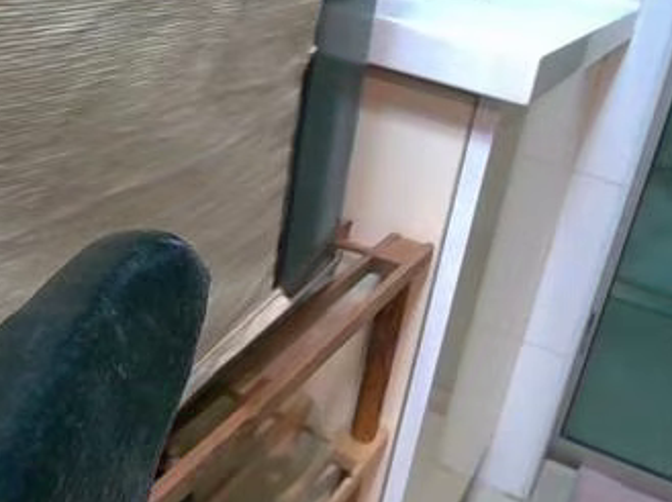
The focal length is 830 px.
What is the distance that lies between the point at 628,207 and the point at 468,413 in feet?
1.306

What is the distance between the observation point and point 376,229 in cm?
66.8

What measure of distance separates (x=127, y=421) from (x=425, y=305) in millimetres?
604

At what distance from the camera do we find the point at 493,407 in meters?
1.123

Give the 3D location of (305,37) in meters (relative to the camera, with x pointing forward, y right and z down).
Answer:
(0.383, -0.014, -0.100)

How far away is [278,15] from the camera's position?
0.351 metres

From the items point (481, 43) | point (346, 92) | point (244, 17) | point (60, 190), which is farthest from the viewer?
point (481, 43)

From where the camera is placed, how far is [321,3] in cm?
38.5

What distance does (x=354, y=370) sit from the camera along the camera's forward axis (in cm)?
69.8

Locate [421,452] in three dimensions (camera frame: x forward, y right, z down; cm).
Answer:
(76.9, 7.9, 18.5)

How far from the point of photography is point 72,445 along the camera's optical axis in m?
0.067

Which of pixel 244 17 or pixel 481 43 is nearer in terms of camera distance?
pixel 244 17

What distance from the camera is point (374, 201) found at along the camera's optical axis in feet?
2.175

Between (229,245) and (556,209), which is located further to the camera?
(556,209)

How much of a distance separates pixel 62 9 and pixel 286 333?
1.007ft

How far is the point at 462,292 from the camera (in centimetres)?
70.1

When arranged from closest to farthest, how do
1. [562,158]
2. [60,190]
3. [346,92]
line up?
[60,190], [346,92], [562,158]

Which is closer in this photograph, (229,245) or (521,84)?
(229,245)

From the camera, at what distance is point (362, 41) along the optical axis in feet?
1.534

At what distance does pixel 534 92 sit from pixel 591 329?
0.732 metres

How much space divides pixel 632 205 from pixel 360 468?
62.4 cm

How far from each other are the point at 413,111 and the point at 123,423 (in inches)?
22.33

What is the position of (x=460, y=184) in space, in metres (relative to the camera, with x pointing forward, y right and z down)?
(0.634, 0.097, -0.052)
